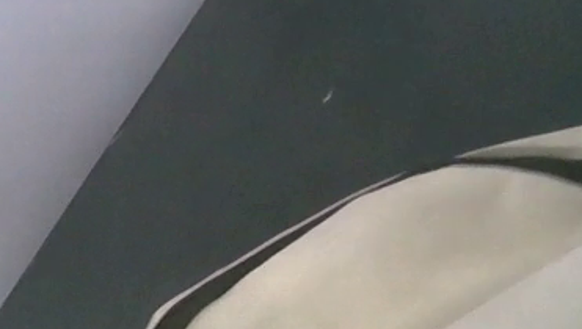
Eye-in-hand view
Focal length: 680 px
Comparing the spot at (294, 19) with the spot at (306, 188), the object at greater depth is the spot at (294, 19).
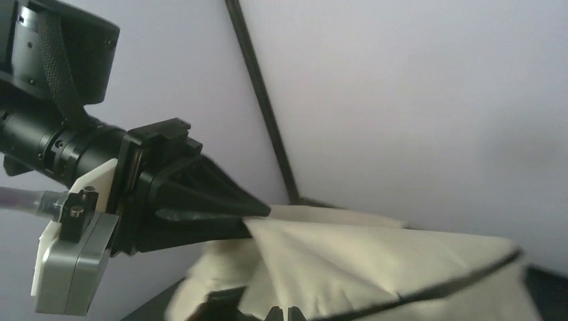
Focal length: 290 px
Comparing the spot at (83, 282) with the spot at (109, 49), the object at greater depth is the spot at (109, 49).
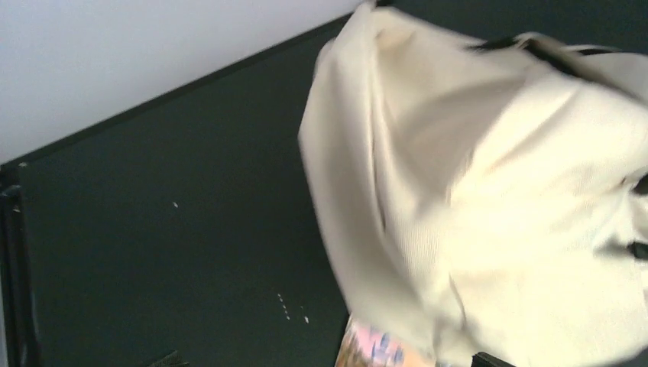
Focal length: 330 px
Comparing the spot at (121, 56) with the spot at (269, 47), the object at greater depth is the spot at (269, 47).
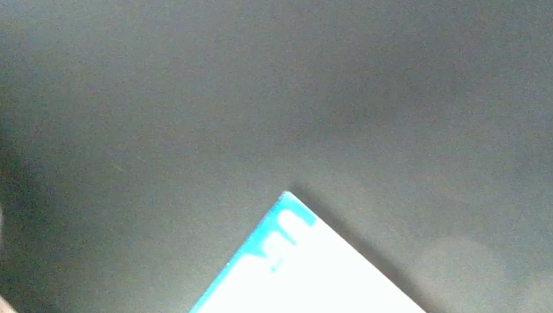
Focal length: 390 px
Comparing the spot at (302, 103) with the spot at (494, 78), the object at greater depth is the spot at (302, 103).
